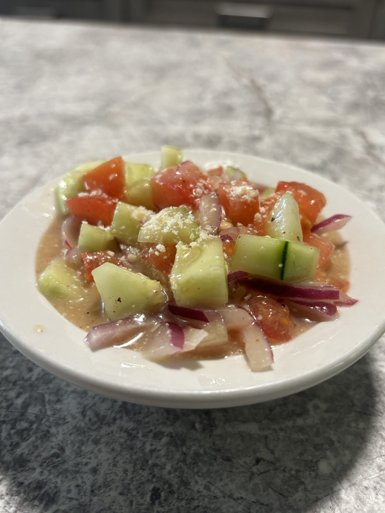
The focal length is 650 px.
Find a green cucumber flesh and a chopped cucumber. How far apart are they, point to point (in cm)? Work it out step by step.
Green cucumber flesh: pixel (127, 291), depth ≈ 22.7 cm
Chopped cucumber: pixel (275, 258), depth ≈ 22.9 cm
Offset in the image plane ≈ 5.3 cm
Depth offset = 22.9 - 22.7 = 0.2 cm
Total distance = √(offset in the image plane² + depth offset²) = √(5.3² + 0.2²) = 5.3 cm
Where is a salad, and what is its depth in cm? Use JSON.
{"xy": [190, 258], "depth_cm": 22.8}
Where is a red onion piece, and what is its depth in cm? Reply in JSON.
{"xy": [296, 290], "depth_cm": 23.2}
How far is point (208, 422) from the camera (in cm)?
23.2
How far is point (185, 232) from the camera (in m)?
0.24
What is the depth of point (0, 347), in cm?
26.6
